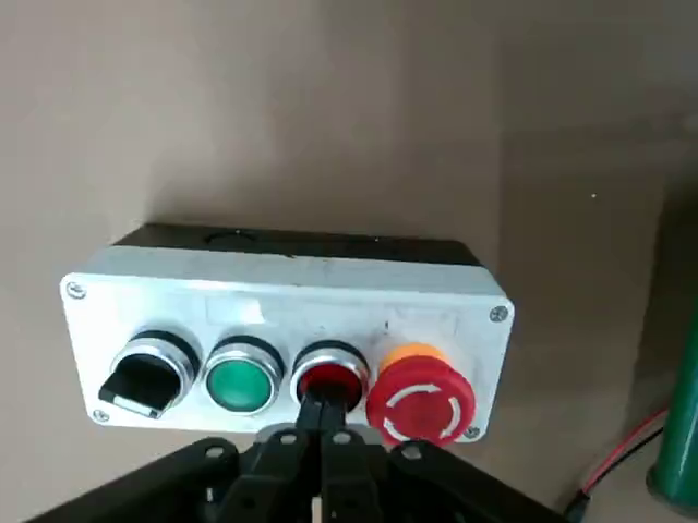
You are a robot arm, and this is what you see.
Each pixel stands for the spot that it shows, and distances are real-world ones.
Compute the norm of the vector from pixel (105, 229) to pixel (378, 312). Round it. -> 6 inches
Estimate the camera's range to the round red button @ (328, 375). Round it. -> 6 inches
